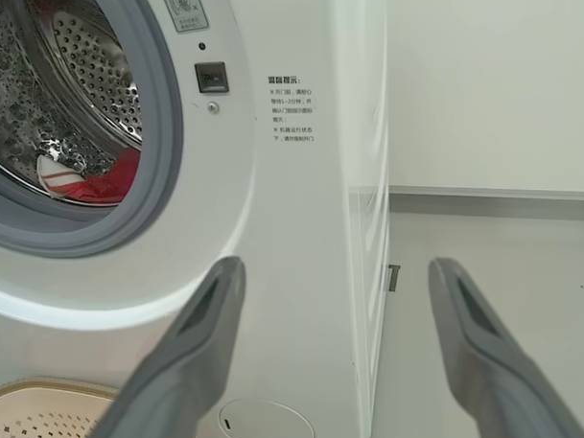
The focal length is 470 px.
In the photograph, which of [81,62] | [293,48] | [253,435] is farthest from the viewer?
[81,62]

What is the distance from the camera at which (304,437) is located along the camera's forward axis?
1.584 feet

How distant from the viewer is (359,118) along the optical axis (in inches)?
13.63

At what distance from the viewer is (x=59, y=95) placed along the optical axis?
2.334 ft

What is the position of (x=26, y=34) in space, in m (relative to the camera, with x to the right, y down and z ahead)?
(-0.366, -0.256, 0.667)

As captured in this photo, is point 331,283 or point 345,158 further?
point 331,283

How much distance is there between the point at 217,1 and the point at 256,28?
0.114ft

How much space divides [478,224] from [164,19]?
0.793 m

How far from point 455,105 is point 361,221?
546 millimetres

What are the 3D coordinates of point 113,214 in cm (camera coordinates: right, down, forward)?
(-14.7, -0.4, 39.8)

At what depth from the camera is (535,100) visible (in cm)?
79.6

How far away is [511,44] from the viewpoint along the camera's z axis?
75.7cm

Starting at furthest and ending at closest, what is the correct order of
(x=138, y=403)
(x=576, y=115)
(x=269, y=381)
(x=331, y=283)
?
(x=576, y=115) → (x=269, y=381) → (x=331, y=283) → (x=138, y=403)

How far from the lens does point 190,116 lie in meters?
0.339

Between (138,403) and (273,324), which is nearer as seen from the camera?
(138,403)

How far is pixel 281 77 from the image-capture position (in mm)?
292

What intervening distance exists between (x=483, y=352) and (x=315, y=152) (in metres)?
0.247

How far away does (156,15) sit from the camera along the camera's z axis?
306mm

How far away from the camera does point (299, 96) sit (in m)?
0.296

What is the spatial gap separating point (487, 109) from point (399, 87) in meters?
0.161

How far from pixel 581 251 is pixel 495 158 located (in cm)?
22.9

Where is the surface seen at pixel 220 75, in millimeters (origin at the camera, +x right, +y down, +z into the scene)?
(-47, -95, 317)
